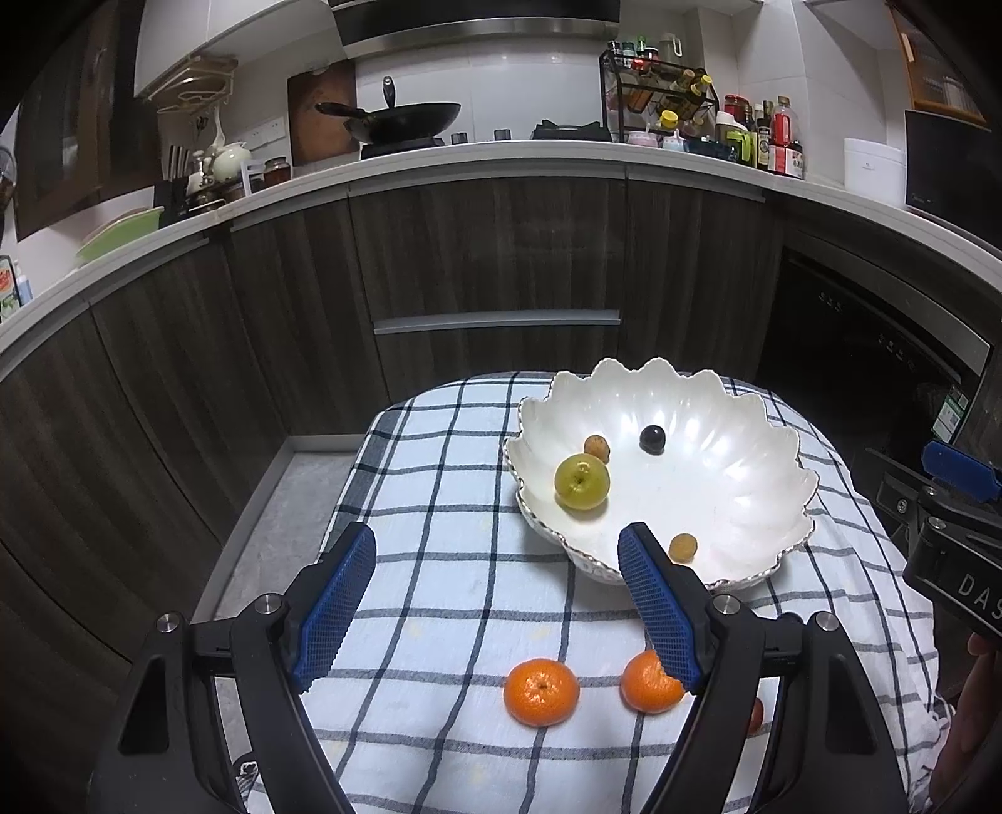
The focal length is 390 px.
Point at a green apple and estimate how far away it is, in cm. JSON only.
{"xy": [581, 481], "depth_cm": 30.9}
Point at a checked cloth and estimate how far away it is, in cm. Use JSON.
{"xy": [439, 501], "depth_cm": 35.6}
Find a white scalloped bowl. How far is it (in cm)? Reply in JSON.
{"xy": [739, 501], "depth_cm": 31.4}
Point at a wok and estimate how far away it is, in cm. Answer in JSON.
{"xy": [401, 123], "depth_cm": 73.4}
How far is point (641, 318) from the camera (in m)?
0.846
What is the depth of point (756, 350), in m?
0.828
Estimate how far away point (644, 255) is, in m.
0.749
